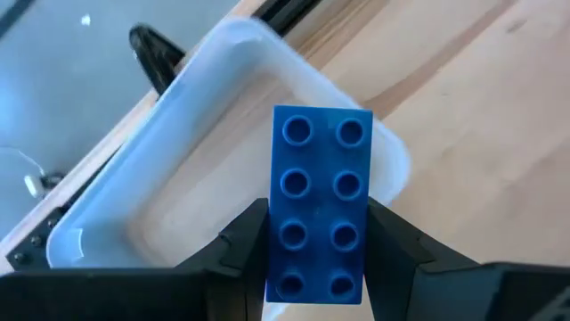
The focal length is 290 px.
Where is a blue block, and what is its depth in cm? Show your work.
Position in the image: (321, 135)
Opposite edges: (314, 302), (323, 108)
Apparent size = √((323 − 314)² + (302 − 108)²) = 194 px
Real size ≈ 6.2 cm
Distance from the camera = focal length × real size / apparent size = 290 × 6.2 / 194 = 9.3 cm
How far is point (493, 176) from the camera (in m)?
0.196
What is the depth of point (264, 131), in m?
0.217
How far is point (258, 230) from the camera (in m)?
0.078
